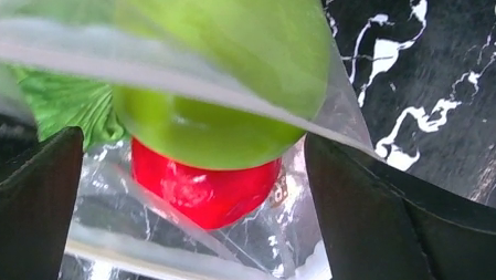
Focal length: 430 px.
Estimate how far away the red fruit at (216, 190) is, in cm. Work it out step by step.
Actual size ≈ 6.1 cm
Endpoints: (135, 179), (265, 197)
Size in the image = √((265 - 135)² + (197 - 179)²) = 131 px
Distance = focal length × actual size / size in the image = 430 × 6.1 / 131 = 20.0 cm
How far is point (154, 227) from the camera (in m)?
0.30
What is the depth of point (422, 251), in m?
0.07
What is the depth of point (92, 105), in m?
0.21
